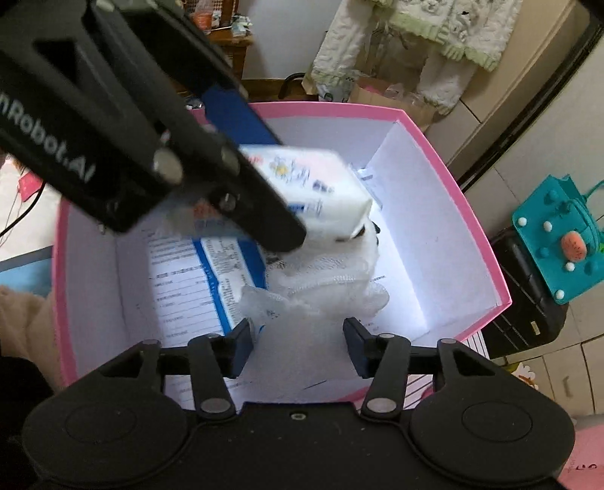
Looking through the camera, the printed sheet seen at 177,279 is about 22.6 cm away.
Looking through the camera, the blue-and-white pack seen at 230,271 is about 22.5 cm away.
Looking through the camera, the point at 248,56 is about 109.6 cm away.
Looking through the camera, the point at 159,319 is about 21.0 cm away.
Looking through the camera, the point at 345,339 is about 12.7 cm away.
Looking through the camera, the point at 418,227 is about 25.4 cm away.
